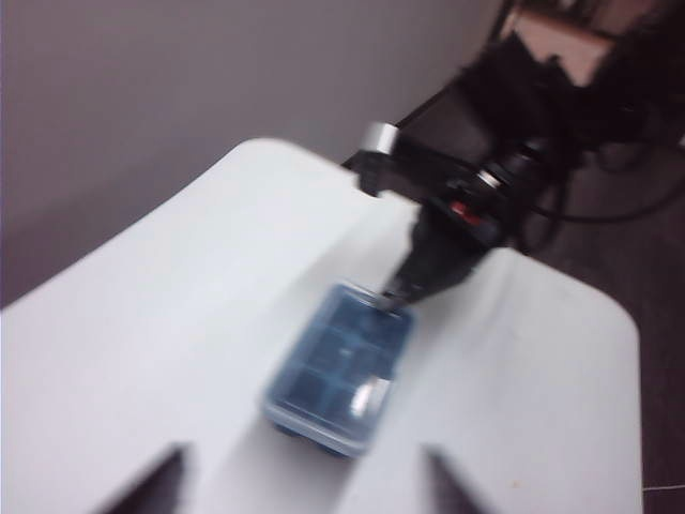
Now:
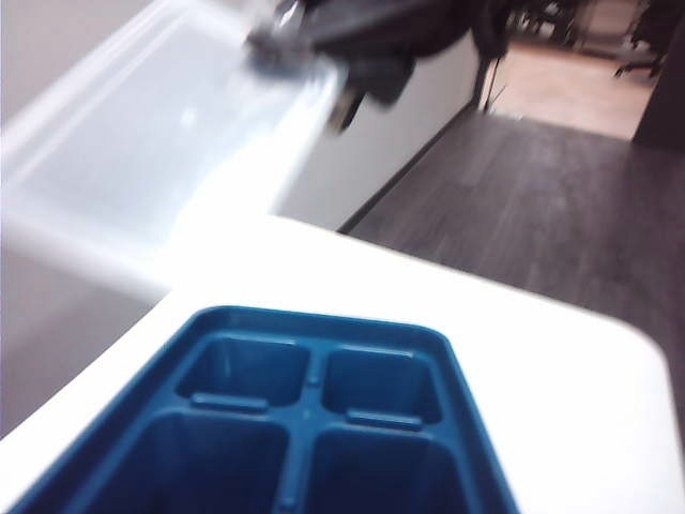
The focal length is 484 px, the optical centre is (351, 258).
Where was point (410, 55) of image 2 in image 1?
moved
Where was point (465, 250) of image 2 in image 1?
hidden
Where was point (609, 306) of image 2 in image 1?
hidden
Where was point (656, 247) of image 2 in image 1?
[629, 239]
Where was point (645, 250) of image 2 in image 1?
[619, 240]
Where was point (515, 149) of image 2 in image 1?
hidden
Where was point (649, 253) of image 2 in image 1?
[621, 243]
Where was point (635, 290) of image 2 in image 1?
[602, 276]
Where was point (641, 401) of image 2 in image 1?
[615, 362]
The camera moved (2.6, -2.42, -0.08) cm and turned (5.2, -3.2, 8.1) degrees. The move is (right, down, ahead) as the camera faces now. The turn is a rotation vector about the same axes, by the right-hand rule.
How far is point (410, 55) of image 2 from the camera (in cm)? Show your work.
Same point in image 1: it moved, so can't triangulate
Estimated depth ≈ 21.9 cm
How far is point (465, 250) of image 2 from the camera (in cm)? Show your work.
Same point in image 1: hidden, so can't triangulate
Estimated depth ≈ 179.9 cm
